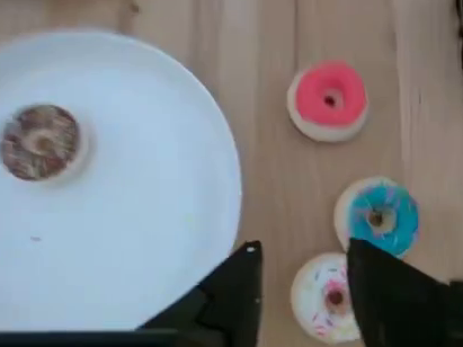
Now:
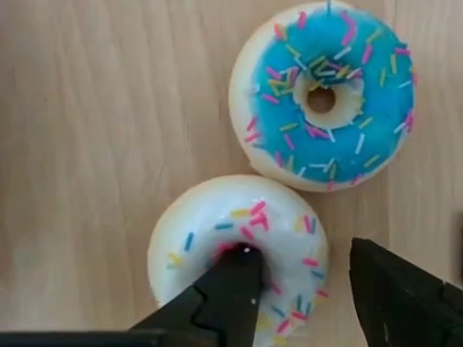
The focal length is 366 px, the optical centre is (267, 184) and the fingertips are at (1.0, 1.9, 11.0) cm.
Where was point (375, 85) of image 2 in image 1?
[402, 215]
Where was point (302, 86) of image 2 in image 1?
[369, 214]
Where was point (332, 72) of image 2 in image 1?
[382, 209]
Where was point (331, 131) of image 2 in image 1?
[383, 234]
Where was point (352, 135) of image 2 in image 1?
[391, 237]
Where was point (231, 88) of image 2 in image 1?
[337, 214]
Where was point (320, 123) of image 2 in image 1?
[377, 230]
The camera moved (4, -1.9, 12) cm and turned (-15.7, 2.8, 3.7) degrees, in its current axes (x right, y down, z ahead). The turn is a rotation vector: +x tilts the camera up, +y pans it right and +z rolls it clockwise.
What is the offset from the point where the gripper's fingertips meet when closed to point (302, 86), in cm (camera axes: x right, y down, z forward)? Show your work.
Same point in image 1: (369, 214)
Lens distortion: small
Corrected for the turn = (369, 214) rotated by (15.7, -2.8, -3.7) degrees = (350, 107)
Parallax in x = 350 − 302 = 48 px
Pixels from centre = 350 − 267 = 83 px
Depth = (focal length × move right − pixels from centre × move ahead) / parallax = (366 × 4 − 83 × 12) / 48 = (1464 − 996) / 48 = 468 / 48 = 9.8 cm
Right of the camera = (x − centre x) × depth / focal length = (302 − 267) × 9.8 / 366 = 0.9 cm
Down from the camera = (y − centre y) × depth / focal length = (86 − 184) × 9.8 / 366 = -2.6 cm
Offset = (right, down, depth) − fingertips = (0.9, -2.6, 9.8) − (1.0, 1.9, 11.0) = (-0.1, -4.5, -1.2) cm
Is that point where the fingertips would close? no
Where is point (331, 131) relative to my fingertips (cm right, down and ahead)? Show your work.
Same point in image 1: (383, 234)
Lens distortion: small
Corrected for the turn = (383, 234) rotated by (15.7, -2.8, -3.7) degrees = (364, 126)
Parallax in x = 364 − 331 = 33 px
Pixels from centre = 364 − 267 = 97 px
Depth = (focal length × move right − pixels from centre × move ahead) / parallax = (366 × 4 − 97 × 12) / 33 = (1464 − 1164) / 33 = 300 / 33 = 9.1 cm
Right of the camera = (x − centre x) × depth / focal length = (331 − 267) × 9.1 / 366 = 1.6 cm
Down from the camera = (y − centre y) × depth / focal length = (131 − 184) × 9.1 / 366 = -1.3 cm
Offset = (right, down, depth) − fingertips = (1.6, -1.3, 9.1) − (1.0, 1.9, 11.0) = (0.6, -3.2, -1.9) cm
Is that point where the fingertips would close? no
